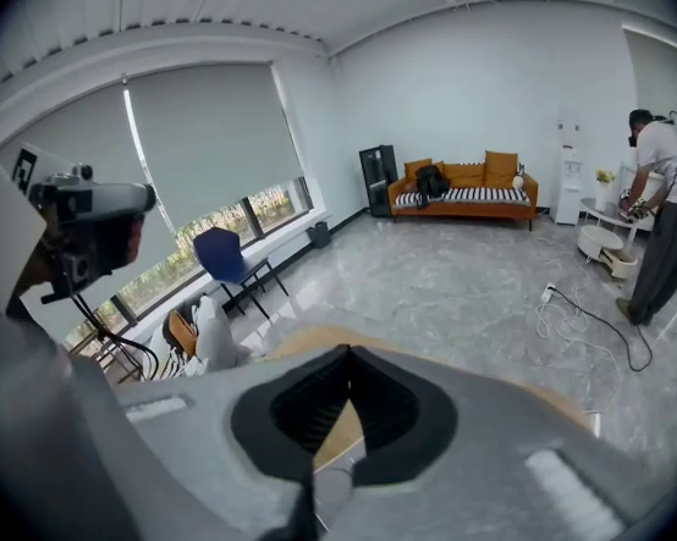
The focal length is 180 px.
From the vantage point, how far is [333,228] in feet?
9.274

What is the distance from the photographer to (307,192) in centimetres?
262.1

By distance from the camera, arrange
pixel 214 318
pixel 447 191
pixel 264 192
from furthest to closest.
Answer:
pixel 264 192, pixel 447 191, pixel 214 318

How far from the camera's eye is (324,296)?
164.3cm

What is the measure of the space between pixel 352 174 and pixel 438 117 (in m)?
1.617

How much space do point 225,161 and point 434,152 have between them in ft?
8.958

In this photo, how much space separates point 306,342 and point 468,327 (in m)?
0.958

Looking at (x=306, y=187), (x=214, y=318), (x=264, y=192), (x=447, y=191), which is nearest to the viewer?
(x=214, y=318)

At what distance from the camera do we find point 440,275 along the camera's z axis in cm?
140.6

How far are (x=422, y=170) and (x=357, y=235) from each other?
121.4cm

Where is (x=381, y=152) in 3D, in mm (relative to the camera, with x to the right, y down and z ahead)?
(611, -1678, 2253)

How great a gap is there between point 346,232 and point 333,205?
1.559 ft

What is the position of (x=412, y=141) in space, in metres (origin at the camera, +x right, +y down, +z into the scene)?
(1.090, -1.905, 2.209)

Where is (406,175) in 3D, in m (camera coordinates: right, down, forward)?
(1.037, -1.450, 2.476)

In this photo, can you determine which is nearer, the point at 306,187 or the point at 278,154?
the point at 278,154

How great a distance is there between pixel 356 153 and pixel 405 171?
960 millimetres

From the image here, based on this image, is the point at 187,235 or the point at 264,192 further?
the point at 264,192

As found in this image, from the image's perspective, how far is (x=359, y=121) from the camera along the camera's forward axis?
244.9 cm

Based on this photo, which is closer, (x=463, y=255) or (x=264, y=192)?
(x=463, y=255)

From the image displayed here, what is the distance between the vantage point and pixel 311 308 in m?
1.561

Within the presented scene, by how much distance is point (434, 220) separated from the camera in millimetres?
2248

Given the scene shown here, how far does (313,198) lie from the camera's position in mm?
2639

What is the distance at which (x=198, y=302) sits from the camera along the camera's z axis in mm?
1298
